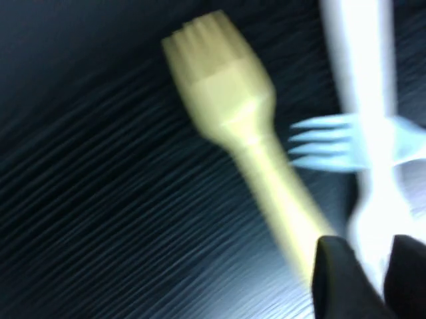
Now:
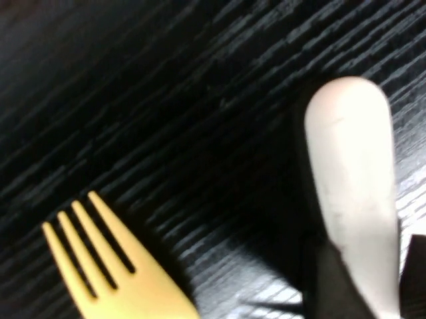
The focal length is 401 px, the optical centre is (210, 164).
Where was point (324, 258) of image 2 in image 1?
on the gripper
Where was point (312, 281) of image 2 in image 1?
on the gripper
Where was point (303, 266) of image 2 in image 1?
on the gripper
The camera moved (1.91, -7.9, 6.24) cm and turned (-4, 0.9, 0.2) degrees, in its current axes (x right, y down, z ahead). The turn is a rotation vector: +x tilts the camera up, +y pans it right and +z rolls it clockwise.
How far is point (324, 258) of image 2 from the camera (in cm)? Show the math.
Match in image 1: it moves with the camera, so can't triangulate
Estimated depth ≈ 9.5 cm
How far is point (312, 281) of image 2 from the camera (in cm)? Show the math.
Match in image 1: it moves with the camera, so can't triangulate
Estimated depth ≈ 8.8 cm
